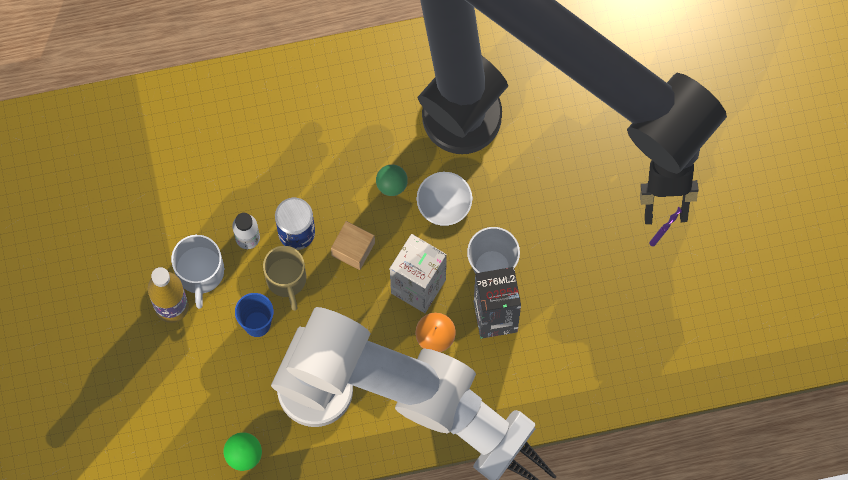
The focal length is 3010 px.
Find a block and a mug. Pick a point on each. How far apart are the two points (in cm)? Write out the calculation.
Block: pixel (353, 245), depth ~ 529.8 cm
Mug: pixel (198, 265), depth ~ 534.4 cm
Gap in the image plane ~ 27.9 cm
Depth gap = 534.4 - 529.8 = 4.6 cm
Total distance = sqrt(gap in the image plane**2 + depth gap**2) = sqrt(27.9**2 + 4.6**2) = 28.3 cm
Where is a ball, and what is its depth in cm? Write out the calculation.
Position in the image: (242, 451)
Edges: (243, 432), (243, 470)
Span in pixels = 470 - 432 = 38 px
True span ~ 6.6 cm
Distance = focal length * true span / span in pixels = 3010 * 6.6 / 38 = 522.8 cm
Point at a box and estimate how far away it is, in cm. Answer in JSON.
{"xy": [497, 302], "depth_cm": 510.6}
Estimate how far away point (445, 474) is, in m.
6.017
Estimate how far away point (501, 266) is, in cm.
534.3
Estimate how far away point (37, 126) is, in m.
5.412
